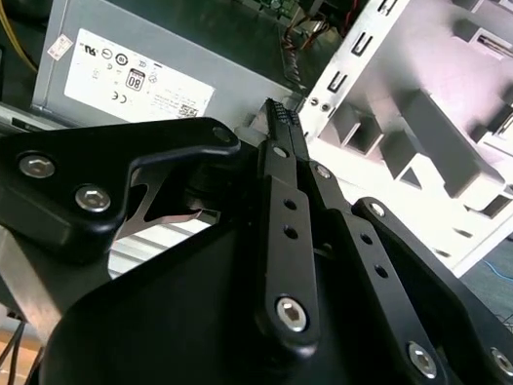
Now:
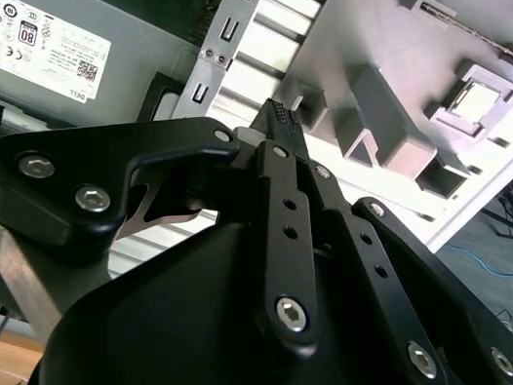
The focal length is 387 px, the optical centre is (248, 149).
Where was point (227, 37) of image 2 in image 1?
[334, 88]
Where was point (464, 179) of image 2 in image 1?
[510, 200]
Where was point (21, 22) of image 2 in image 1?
[131, 70]
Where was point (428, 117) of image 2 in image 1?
[475, 141]
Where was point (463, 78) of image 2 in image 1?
[512, 104]
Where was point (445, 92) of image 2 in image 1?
[491, 116]
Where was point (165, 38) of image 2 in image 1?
[267, 85]
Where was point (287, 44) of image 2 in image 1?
hidden
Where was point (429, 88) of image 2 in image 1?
[476, 113]
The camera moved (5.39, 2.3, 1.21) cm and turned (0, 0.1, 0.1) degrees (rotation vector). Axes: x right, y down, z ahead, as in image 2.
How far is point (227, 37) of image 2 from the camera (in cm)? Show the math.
Match in image 1: (334, 88)
Lens distortion: small
Without the rotation = (334, 88) rotated by (0, -0.1, -0.1) degrees = (333, 88)
Parallax in x = 333 - 227 = 106 px
Pixels from centre = 333 - 248 = 85 px
Depth = (focal length * move right - pixels from centre * move ahead) / parallax = (387 * 5.39 - 85 * 1.21) / 106 = (2085.93 - 102.85) / 106 = 1983.08 / 106 = 18.7 cm
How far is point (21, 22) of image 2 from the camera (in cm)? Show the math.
Match in image 1: (131, 70)
Lens distortion: small
Without the rotation = (131, 70) rotated by (0, -0.1, -0.1) degrees = (130, 70)
Parallax in x = 130 - 21 = 109 px
Pixels from centre = 130 - 248 = -118 px
Depth = (focal length * move right - pixels from centre * move ahead) / parallax = (387 * 5.39 - (-118) * 1.21) / 109 = (2085.93 - (-142.78)) / 109 = 2228.71 / 109 = 20.4 cm
